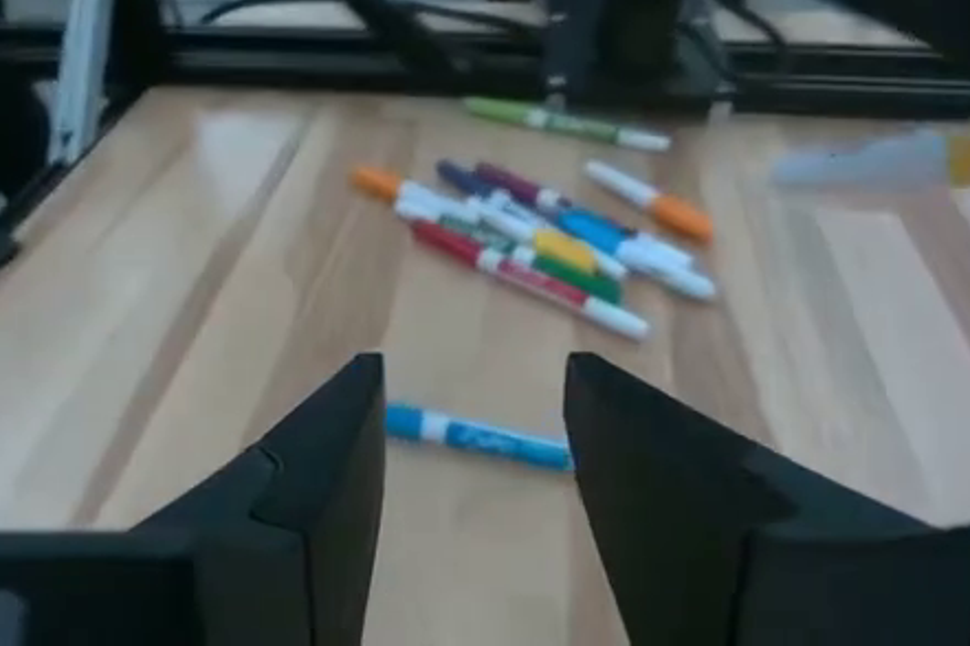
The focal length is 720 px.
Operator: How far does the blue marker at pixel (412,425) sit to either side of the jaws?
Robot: left by 0.009 m
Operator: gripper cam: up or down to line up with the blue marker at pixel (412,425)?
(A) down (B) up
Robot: (A) down
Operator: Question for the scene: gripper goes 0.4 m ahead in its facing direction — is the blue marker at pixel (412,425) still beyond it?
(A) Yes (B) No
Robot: (B) No
